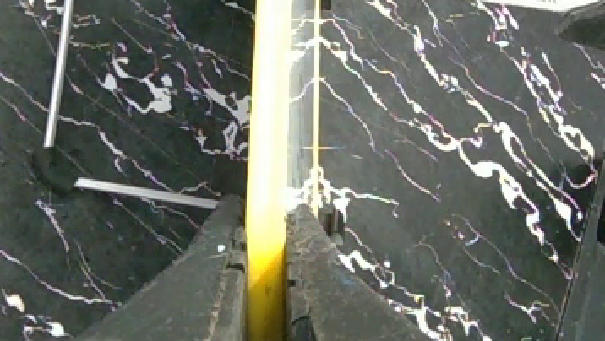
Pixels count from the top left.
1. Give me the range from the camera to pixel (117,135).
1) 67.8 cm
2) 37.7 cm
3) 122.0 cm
2
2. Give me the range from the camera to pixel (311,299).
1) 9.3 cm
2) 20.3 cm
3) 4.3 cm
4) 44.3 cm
1
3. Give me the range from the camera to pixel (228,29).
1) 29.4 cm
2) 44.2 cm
2
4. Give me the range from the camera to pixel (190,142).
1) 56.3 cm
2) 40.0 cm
2
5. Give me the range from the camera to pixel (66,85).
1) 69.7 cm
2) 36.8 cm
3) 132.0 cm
2
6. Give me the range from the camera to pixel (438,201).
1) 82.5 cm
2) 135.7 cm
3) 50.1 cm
3
